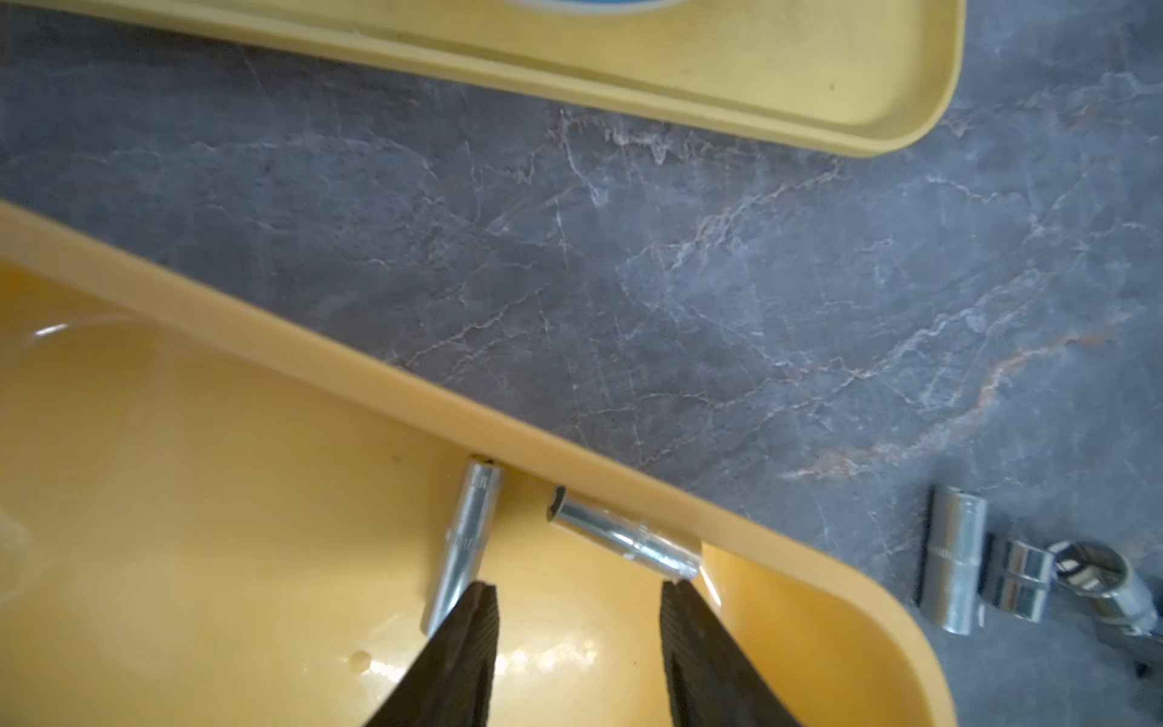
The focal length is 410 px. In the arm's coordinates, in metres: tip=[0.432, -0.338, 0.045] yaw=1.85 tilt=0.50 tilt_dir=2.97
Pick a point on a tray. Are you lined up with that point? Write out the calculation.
Tray: pixel (818, 74)
Spot straight below the gripper: (554, 541)
Error right in the picture ≈ 0.092 m
Error up in the picture ≈ 0.143 m
Picture right, in the arm's axes = (cos(yaw), sin(yaw)) = (cos(1.85), sin(1.85)) = (-0.276, 0.961)
Picture up, in the arm's axes = (-sin(yaw), cos(yaw)) = (-0.961, -0.276)
Move = error right × picture right + error up × picture up = 0.092 × (-0.276, 0.961) + 0.143 × (-0.961, -0.276) = (-0.163, 0.049) m
New position = tip + move = (0.432, -0.338) + (-0.163, 0.049) = (0.269, -0.289) m
Distance to move = √((-0.163)² + 0.049²) = 0.170 m
Lined up (within 0.02 m)? 0.170 ≥ 0.02, so no
